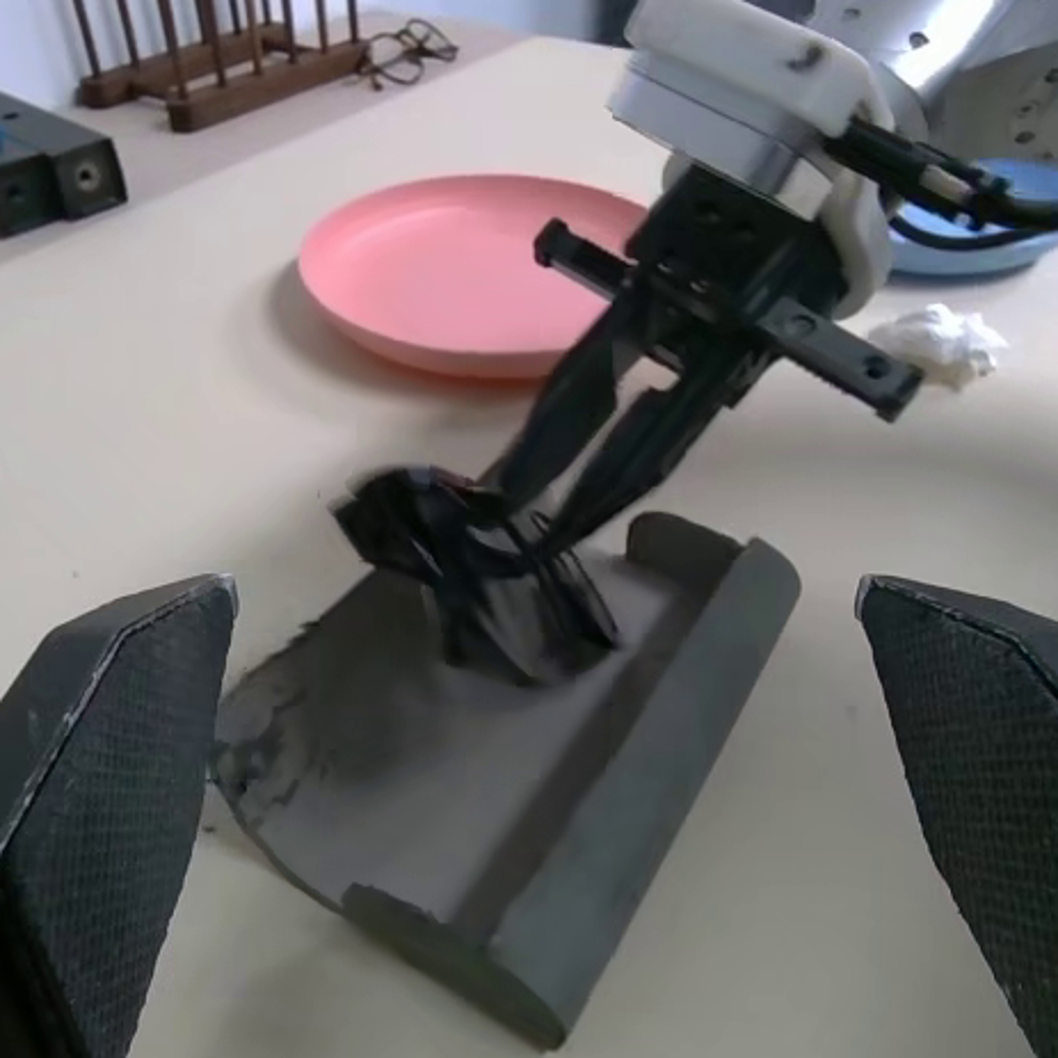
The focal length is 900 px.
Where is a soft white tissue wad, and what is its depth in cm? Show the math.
Location: (956, 350)
Edge pixels: (907, 316), (990, 373)
Apparent size = sqrt((990 - 907)^2 + (373 - 316)^2) = 101 px
Physical size ≈ 4.2 cm
Depth = focal length * physical size / apparent size = 900 * 4.2 / 101 = 37.4 cm
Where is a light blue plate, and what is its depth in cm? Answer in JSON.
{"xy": [1018, 254], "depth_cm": 44.7}
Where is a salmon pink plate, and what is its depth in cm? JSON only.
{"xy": [423, 270], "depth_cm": 45.6}
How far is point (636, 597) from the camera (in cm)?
28.7
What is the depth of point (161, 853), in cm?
7.9
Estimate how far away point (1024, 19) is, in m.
0.238
